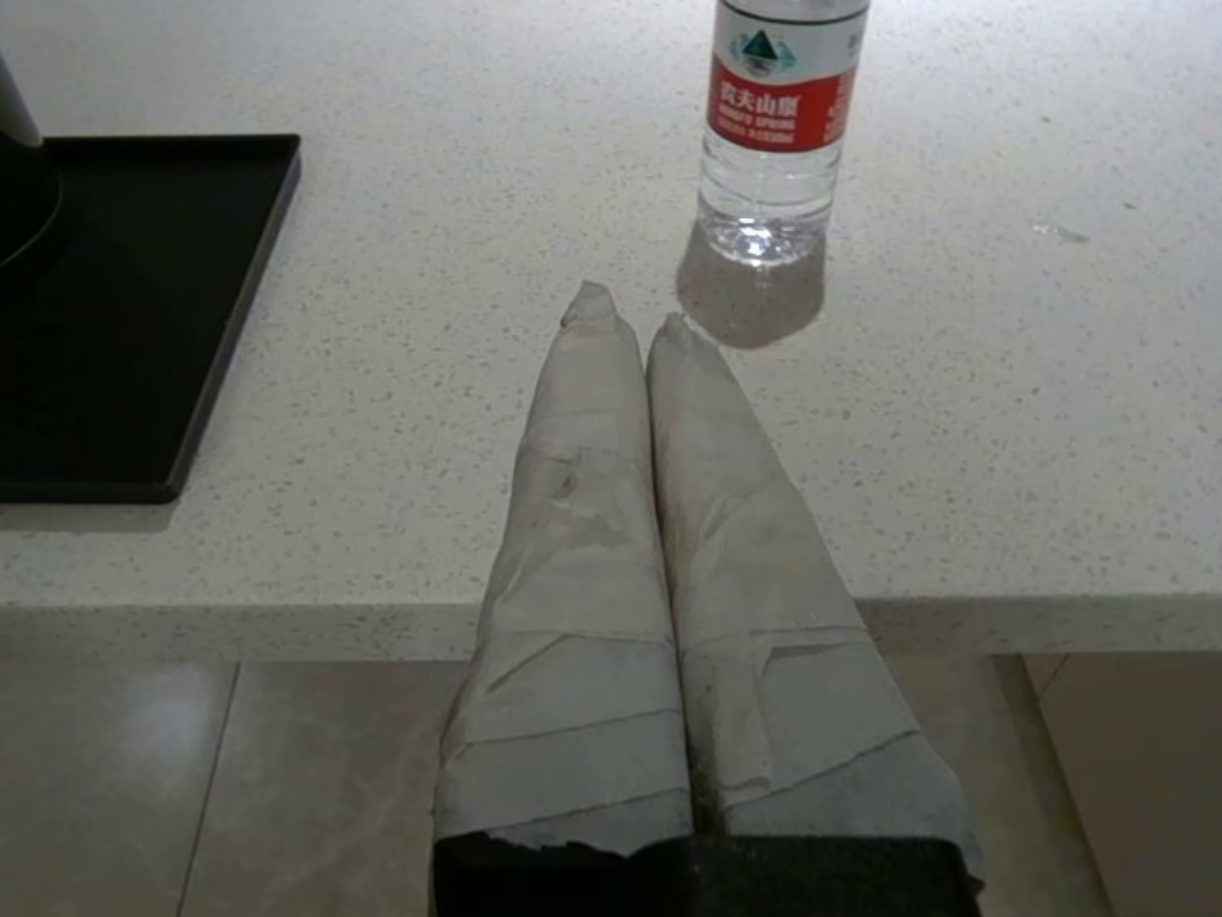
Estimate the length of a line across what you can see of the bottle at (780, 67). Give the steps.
Physical span ~ 5.8 cm
Edge pixels: (711, 60), (855, 76)
Apparent span = sqrt((855 - 711)**2 + (76 - 60)**2) = 145 px
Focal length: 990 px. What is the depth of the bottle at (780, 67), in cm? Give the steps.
Depth = focal length * physical span / apparent span = 990 * 5.8 / 145 = 39.6 cm
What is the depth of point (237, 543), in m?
0.35
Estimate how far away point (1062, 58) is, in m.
0.59
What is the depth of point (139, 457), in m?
0.38
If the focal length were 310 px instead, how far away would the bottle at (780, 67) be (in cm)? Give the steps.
Depth = focal length * physical span / apparent span = 310 * 5.8 / 145 = 12.4 cm
